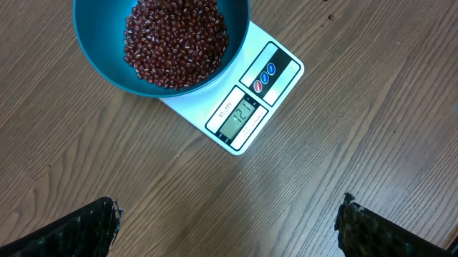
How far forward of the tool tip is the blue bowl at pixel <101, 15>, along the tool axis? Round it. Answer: roughly 21 cm
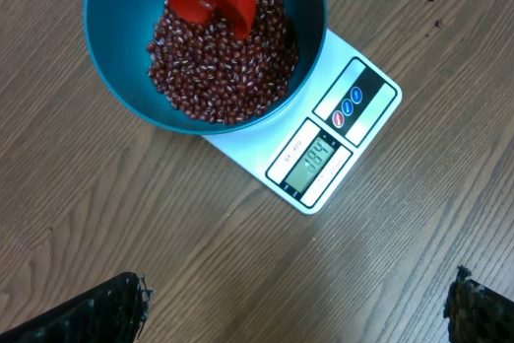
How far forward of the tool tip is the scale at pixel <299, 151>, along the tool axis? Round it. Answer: roughly 21 cm
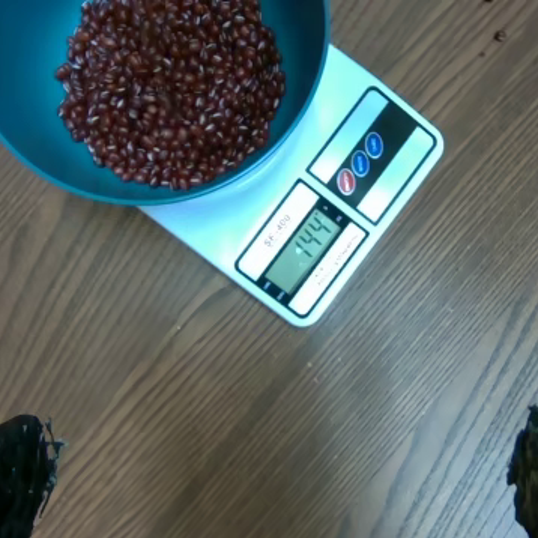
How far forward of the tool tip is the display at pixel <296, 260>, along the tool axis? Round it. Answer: roughly 20 cm
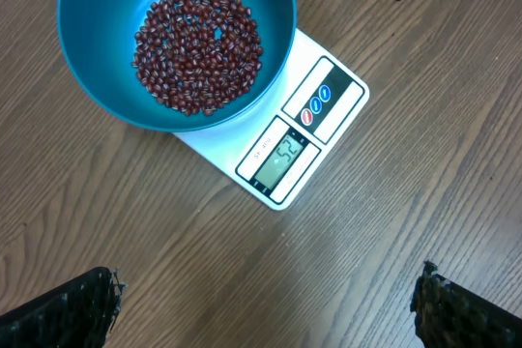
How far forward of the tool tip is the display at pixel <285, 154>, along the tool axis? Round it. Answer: roughly 21 cm
